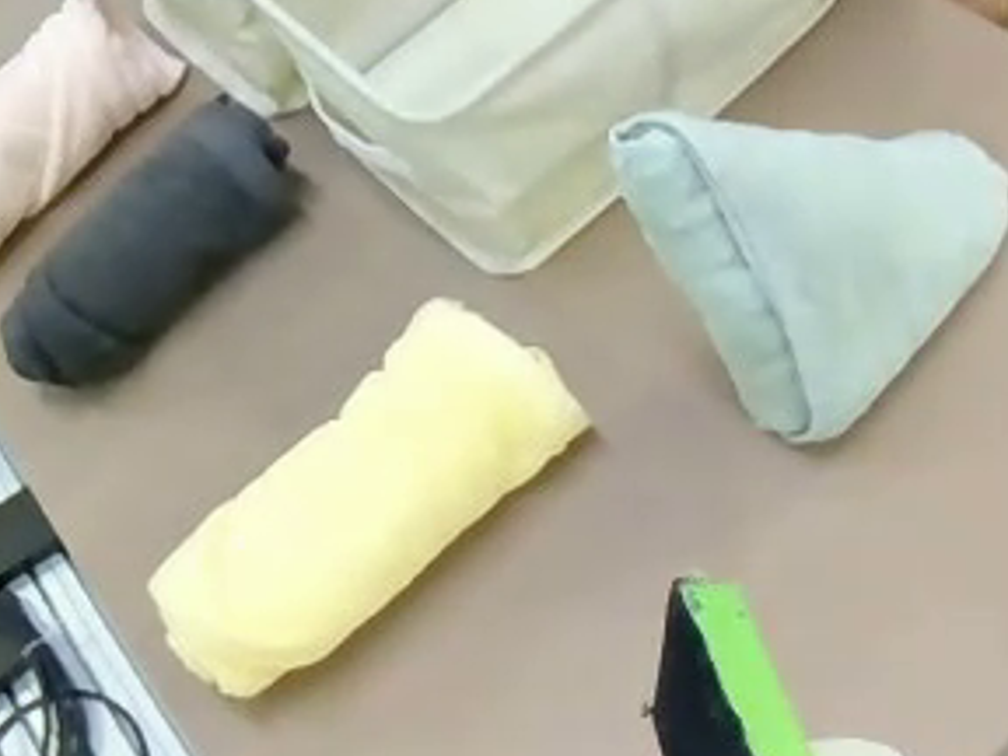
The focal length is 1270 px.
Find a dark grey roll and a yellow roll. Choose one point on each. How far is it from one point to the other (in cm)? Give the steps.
Dark grey roll: at (208, 194), depth ≈ 75.0 cm
Yellow roll: at (463, 407), depth ≈ 59.1 cm
Difference across the image ≈ 17.2 cm
Depth difference = 75.0 - 59.1 = 15.9 cm
Straight-line distance = sqrt(difference across the image^2 + depth difference^2) = sqrt(17.2^2 + 15.9^2) = 23.4 cm
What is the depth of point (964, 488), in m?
0.530
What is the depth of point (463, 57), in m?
0.810
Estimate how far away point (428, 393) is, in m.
0.597
